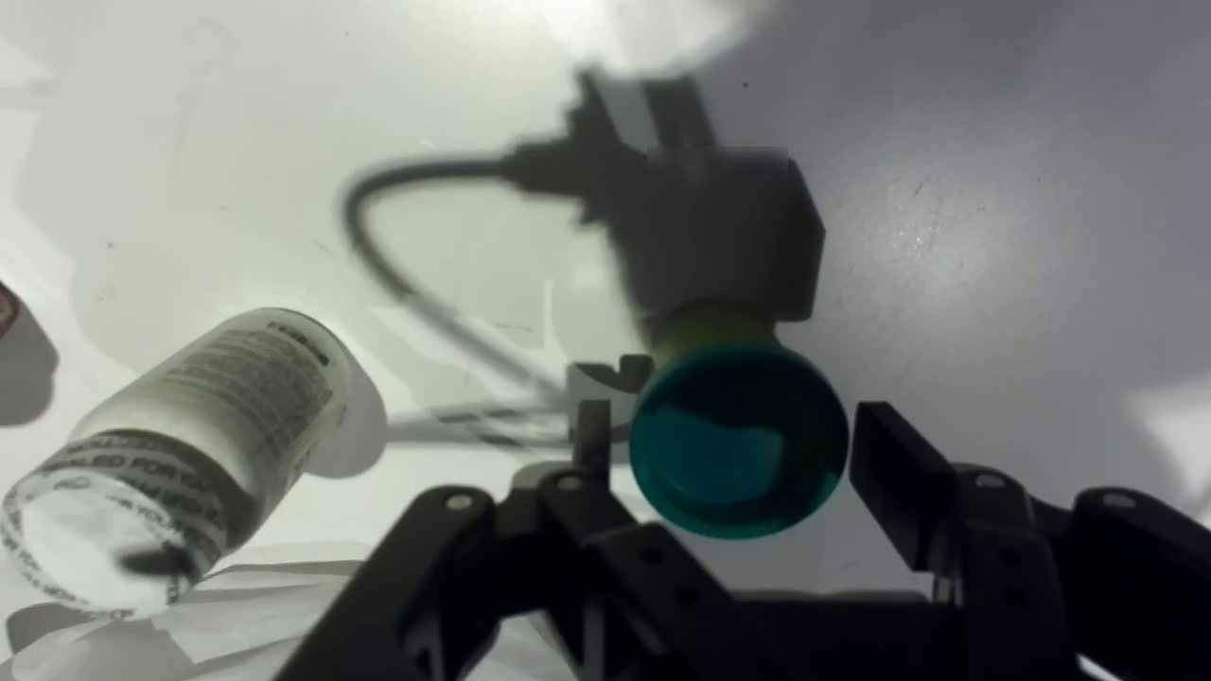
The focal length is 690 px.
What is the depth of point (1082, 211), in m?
0.187
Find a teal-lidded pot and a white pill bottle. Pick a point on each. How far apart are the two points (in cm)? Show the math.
Teal-lidded pot: pixel (739, 440), depth ≈ 16.2 cm
White pill bottle: pixel (217, 417), depth ≈ 16.0 cm
Offset across the image ≈ 12.1 cm
Depth offset = 16.2 − 16.0 = 0.2 cm
Total distance = √(offset across the image² + depth offset²) = √(12.1² + 0.2²) = 12.1 cm
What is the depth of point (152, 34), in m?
0.182
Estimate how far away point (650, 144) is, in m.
0.186
